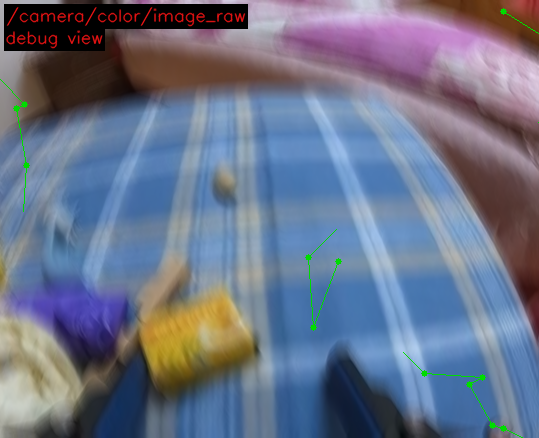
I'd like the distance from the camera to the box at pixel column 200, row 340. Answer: About 111 mm from the camera.
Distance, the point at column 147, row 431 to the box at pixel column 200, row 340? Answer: I get 44 mm.
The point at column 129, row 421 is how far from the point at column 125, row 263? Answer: Roughly 95 mm in a straight line.
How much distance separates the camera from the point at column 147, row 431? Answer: Around 98 mm.
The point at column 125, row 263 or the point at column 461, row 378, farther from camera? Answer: The point at column 125, row 263, by depth.
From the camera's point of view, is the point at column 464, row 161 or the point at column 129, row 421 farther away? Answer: The point at column 464, row 161, I'd say.
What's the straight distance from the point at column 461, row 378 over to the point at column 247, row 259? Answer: I get 119 mm.
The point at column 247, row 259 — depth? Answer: It's 160 mm away.
